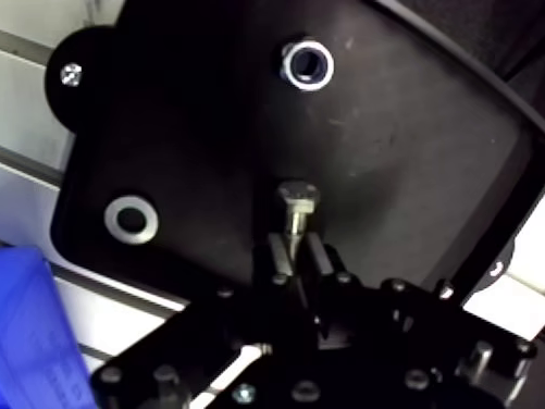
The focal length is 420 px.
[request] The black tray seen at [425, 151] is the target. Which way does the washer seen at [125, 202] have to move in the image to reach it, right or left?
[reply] Right
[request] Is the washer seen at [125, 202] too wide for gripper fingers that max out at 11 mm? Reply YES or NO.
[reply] YES
